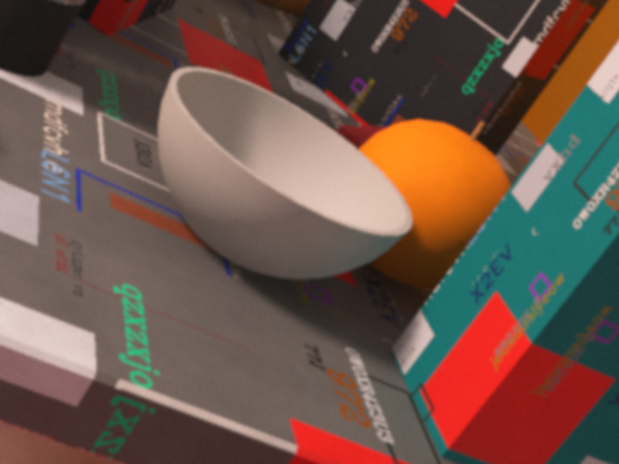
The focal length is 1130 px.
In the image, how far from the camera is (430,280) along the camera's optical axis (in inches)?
21.29

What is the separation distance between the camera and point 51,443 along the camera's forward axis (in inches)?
55.53

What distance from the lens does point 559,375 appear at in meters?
0.426

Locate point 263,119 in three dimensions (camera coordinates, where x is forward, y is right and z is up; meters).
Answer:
(0.534, -0.022, 0.053)

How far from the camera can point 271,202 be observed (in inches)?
16.90

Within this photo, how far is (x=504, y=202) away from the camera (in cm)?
45.9

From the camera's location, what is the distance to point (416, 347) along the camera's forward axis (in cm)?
47.4

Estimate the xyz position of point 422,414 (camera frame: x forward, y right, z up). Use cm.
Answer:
(45.3, 4.4, -7.2)

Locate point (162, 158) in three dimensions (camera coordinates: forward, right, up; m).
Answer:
(0.463, -0.061, 0.030)

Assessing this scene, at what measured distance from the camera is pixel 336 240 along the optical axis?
0.441 meters

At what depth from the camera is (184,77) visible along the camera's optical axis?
1.599ft

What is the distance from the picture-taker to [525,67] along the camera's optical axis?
718mm
